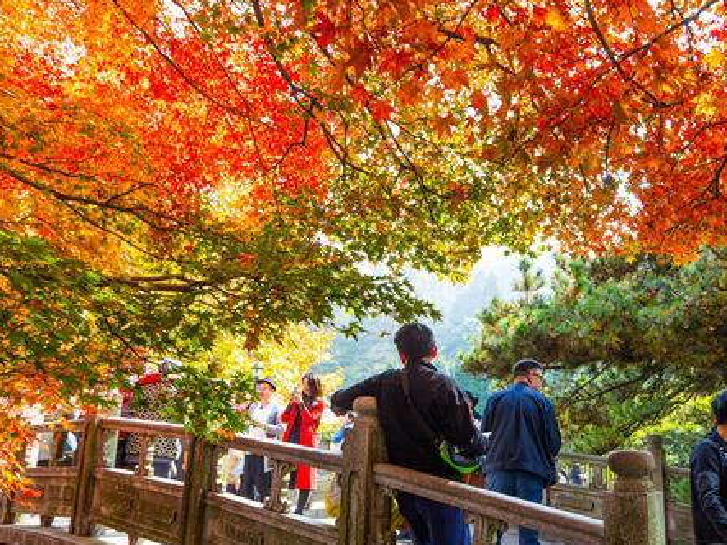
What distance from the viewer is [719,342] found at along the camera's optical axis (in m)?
7.19

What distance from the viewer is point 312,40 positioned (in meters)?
5.78

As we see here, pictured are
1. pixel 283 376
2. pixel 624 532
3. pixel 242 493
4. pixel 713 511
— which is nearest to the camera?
pixel 624 532

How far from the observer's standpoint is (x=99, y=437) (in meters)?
7.25

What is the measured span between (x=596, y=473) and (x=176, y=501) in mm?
7355

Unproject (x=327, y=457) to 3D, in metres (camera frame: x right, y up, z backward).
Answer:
(-0.22, -1.32, -4.35)

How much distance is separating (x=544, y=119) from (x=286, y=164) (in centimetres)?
354

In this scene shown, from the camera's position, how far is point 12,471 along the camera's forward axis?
319 inches

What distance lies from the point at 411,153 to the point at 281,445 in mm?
3991

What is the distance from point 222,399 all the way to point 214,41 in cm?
407

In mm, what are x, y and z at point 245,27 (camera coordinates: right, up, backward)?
(-955, 2162, -6088)

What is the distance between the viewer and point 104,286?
4.18 m

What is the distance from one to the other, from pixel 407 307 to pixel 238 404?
1.40 metres

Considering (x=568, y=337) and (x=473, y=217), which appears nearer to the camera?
(x=473, y=217)

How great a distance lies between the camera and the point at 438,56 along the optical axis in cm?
532

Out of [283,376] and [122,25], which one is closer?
[122,25]

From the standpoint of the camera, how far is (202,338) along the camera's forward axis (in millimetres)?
4376

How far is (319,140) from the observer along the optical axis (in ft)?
27.3

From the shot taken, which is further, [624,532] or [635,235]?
[635,235]

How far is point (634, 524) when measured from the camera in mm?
2394

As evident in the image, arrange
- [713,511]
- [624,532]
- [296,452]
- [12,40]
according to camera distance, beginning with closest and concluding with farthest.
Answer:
[624,532] → [713,511] → [296,452] → [12,40]

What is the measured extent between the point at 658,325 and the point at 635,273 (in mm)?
1484

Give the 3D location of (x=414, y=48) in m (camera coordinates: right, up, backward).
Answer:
(0.47, 1.77, -5.08)
